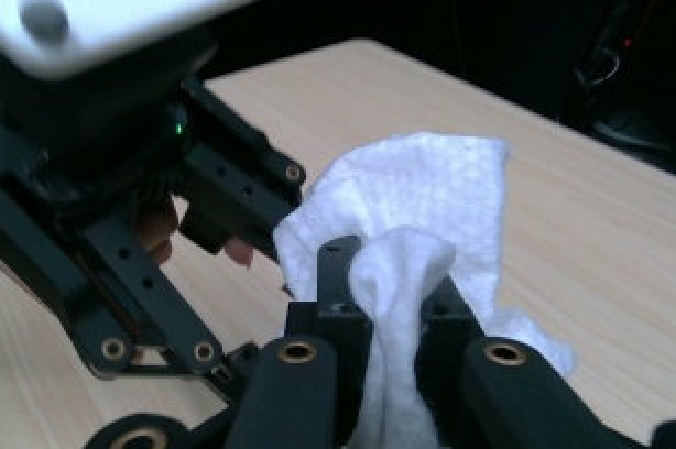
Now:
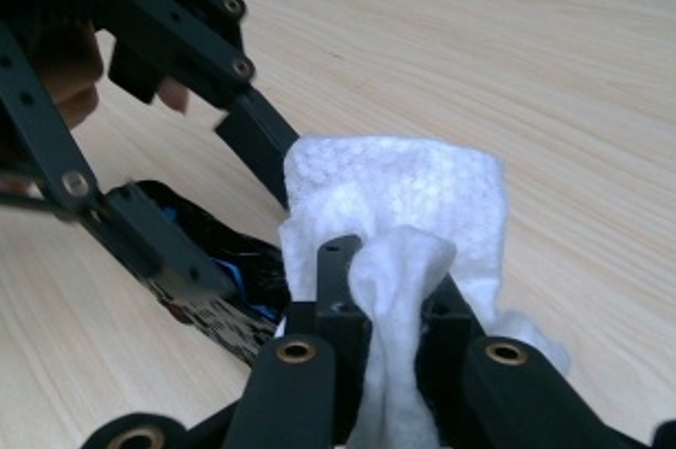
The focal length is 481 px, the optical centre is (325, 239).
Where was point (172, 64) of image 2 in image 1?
[241, 229]
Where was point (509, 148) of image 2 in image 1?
hidden
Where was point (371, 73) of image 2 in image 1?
hidden
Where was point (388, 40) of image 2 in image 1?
hidden
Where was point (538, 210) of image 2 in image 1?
hidden
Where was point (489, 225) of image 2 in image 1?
moved
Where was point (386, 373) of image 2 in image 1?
moved
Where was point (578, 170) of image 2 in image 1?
hidden
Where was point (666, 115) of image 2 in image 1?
[583, 278]
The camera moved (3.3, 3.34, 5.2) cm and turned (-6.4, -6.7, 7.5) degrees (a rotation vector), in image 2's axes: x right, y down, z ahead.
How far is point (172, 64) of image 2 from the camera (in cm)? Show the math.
Match in image 1: (241, 229)
Lens distortion: small
Without the rotation = (241, 229) rotated by (6.4, 6.7, -7.5) degrees = (293, 183)
Parallax in x = 293 - 172 = 121 px
Pixels from centre = 293 - 325 = -32 px
Depth = (focal length · move right - pixels from centre · move ahead) / parallax = (481 · 3.3 - (-32) · 5.2) / 121 = (1587.3 - (-166.4)) / 121 = 1753.7 / 121 = 14.5 cm
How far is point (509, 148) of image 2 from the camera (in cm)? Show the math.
Match in image 1: hidden, so can't triangulate
Estimated depth ≈ 26.3 cm
